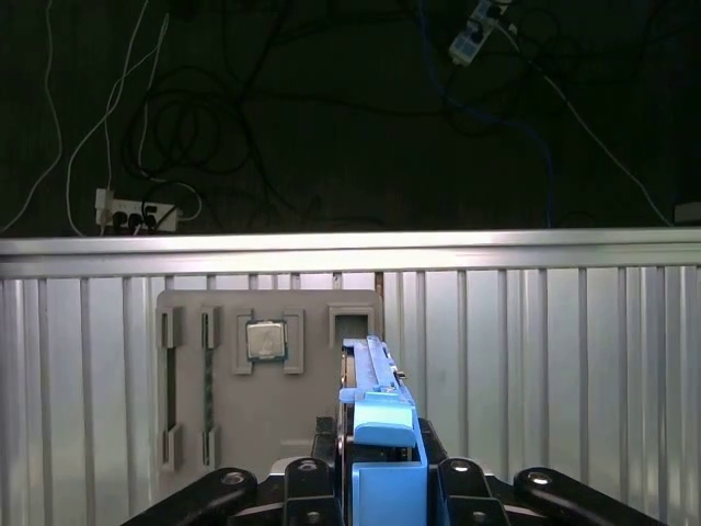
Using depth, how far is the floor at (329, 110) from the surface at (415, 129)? 0.26 metres
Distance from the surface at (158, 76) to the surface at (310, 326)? 1.15 metres
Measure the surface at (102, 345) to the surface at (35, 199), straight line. 1.10 metres
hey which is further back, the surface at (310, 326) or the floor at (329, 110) The floor at (329, 110)
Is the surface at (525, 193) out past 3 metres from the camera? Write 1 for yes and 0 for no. 0
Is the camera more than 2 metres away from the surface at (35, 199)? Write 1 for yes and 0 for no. 0
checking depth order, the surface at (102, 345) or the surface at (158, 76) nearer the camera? The surface at (102, 345)
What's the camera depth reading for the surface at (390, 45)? 1.24 metres
